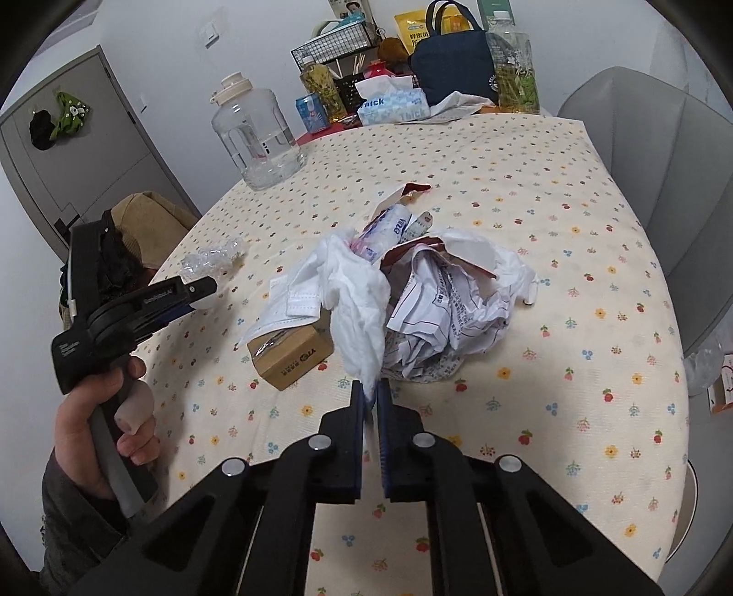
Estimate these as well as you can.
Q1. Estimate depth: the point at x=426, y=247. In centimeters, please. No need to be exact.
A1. 12 centimeters.

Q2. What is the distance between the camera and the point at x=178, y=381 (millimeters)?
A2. Its depth is about 217 millimeters.

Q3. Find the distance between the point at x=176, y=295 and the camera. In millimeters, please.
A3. I'd say 182 millimeters.

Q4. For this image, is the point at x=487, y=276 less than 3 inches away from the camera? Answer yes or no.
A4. no

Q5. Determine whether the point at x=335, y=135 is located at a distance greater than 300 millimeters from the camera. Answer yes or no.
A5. yes

